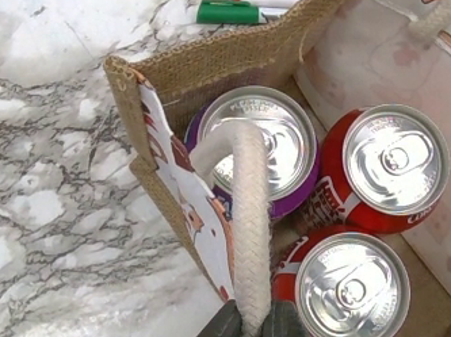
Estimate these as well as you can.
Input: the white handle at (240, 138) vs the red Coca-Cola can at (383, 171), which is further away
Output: the red Coca-Cola can
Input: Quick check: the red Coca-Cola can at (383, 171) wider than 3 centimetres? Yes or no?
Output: yes
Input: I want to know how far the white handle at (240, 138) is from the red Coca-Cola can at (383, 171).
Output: about 12.0 centimetres
